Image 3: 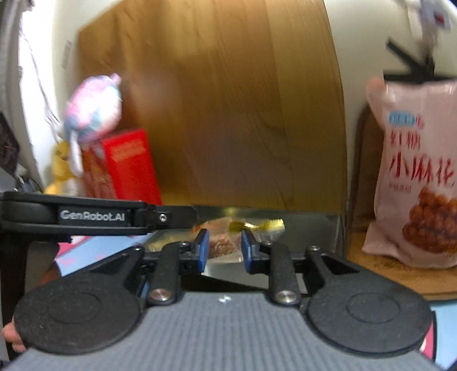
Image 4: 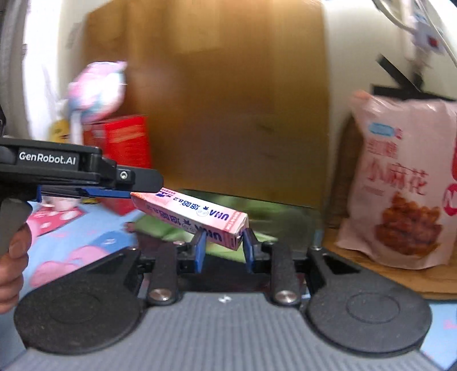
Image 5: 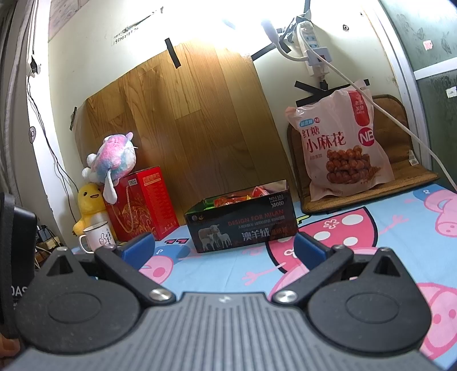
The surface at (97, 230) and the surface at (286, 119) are 0.605 m apart.
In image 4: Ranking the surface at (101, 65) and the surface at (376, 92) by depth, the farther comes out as the surface at (101, 65).
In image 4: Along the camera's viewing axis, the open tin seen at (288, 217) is 0.251 m out.
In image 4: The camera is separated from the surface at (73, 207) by 0.430 m.
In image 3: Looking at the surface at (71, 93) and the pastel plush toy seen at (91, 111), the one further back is the surface at (71, 93).
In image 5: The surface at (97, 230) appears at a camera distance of 0.526 m.
